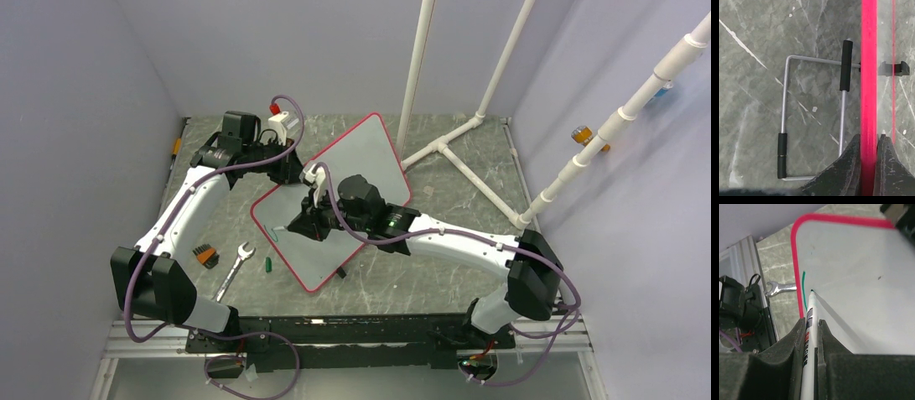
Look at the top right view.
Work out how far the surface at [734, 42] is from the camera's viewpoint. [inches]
14.0 in
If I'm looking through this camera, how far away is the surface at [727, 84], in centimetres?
35.1 cm
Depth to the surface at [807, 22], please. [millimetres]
385 mm
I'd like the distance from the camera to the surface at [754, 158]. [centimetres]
35.2 cm
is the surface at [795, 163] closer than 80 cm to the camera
yes
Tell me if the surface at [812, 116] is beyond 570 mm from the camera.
no
